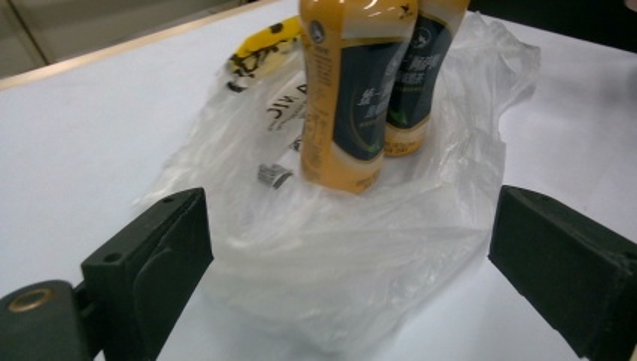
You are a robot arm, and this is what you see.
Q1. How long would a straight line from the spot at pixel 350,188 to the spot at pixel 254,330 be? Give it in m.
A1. The real-world distance between the spot at pixel 350,188 and the spot at pixel 254,330 is approximately 0.105 meters.

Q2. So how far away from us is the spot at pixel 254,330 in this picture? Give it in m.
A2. The distance from the camera to the spot at pixel 254,330 is 0.170 meters.

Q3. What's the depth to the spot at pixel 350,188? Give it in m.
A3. The spot at pixel 350,188 is at a depth of 0.222 meters.

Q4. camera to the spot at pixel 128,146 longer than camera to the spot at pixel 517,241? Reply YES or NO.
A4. YES

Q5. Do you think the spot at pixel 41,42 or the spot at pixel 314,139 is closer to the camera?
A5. Of the spot at pixel 41,42 and the spot at pixel 314,139, nearest the camera position is the spot at pixel 314,139.

